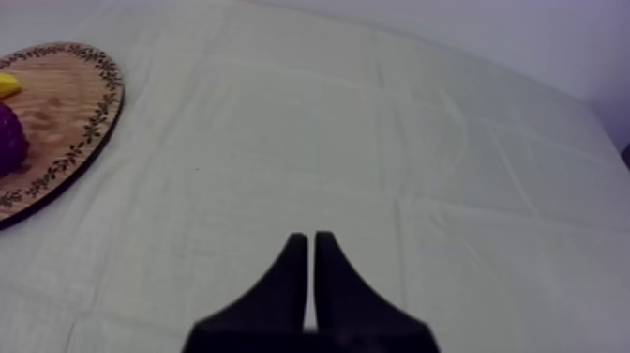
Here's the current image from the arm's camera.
1. Could you estimate how far the surface at <106, 257> is from the camera?
A. 228.2 cm
B. 25.2 cm
C. 109.4 cm
D. 52.5 cm
B. 25.2 cm
2. what is distance between the surface at <257, 139> and the surface at <518, 176>
A. 19.4 cm
B. 32.8 cm
B. 32.8 cm
3. what is distance between the surface at <106, 257> and the surface at <236, 258>
A. 11.0 cm
B. 100.9 cm
C. 23.1 cm
D. 48.2 cm
A. 11.0 cm
4. Checking: how far is the surface at <518, 176> from my camera right now?
A. 42.7 cm
B. 23.3 cm
A. 42.7 cm
5. The surface at <437, 102> is further than the surface at <233, 165> by how much?
A. 15.2 cm
B. 5.6 cm
C. 9.2 cm
A. 15.2 cm
6. From this vantage point, how far off is the surface at <236, 258>?
A. 46.4 cm
B. 77.1 cm
C. 28.0 cm
D. 16.9 cm
C. 28.0 cm
